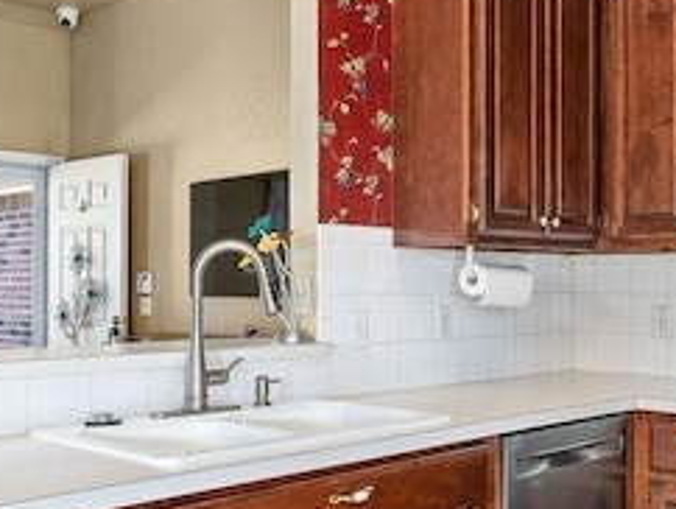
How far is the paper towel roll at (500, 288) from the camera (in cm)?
299.6
